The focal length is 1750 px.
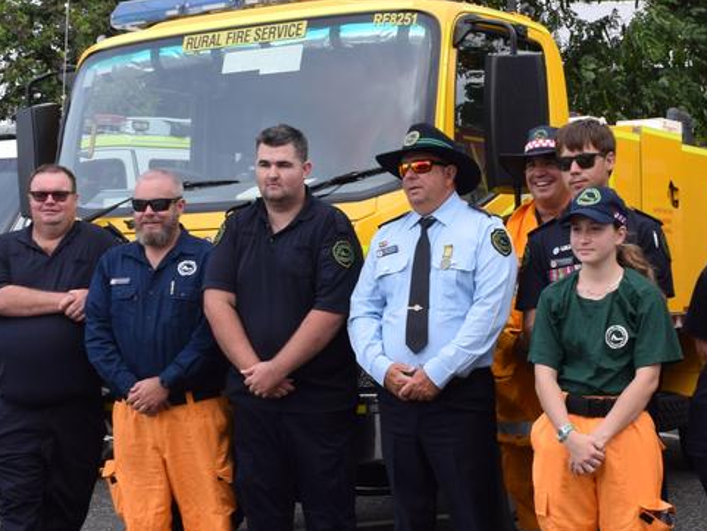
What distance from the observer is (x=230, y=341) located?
6449 mm

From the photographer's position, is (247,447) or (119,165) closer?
(247,447)

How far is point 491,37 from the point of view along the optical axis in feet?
25.5

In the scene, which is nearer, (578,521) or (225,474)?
(578,521)

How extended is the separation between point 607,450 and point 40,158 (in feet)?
11.9

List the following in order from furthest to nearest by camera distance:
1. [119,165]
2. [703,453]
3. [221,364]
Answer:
[119,165] > [221,364] > [703,453]

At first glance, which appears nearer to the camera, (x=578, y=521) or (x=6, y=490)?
(x=578, y=521)

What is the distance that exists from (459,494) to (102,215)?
2404 mm

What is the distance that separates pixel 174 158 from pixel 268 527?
1904 mm

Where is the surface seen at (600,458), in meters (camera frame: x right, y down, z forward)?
(0.80, 0.62, 5.60)

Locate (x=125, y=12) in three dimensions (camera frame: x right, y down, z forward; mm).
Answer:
(-1088, -1208, 8477)

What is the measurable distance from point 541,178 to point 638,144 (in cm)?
216

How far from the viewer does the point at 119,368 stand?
6699 mm

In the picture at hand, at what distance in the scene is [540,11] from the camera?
49.4 feet

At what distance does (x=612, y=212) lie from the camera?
5.72 m

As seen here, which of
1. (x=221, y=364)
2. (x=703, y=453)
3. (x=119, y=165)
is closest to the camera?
(x=703, y=453)

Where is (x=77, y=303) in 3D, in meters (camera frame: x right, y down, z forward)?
(-1.08, 0.15, 6.87)

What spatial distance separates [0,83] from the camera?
22.0m

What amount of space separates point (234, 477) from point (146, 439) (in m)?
0.37

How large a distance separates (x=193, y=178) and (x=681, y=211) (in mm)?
2736

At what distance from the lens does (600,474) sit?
5.68 metres

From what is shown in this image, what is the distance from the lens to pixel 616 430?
18.4ft

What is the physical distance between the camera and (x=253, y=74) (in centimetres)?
766
